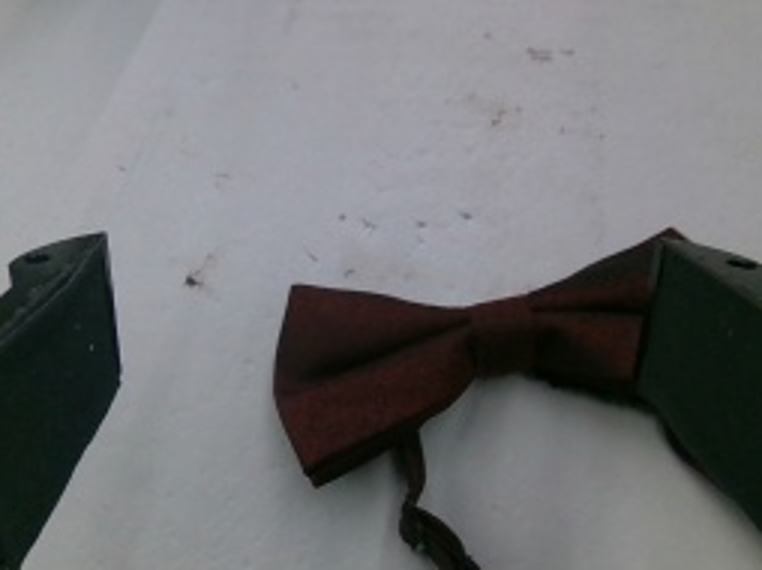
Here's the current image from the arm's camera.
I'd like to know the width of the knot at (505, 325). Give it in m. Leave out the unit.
0.016

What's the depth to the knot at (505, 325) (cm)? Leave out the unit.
16.4

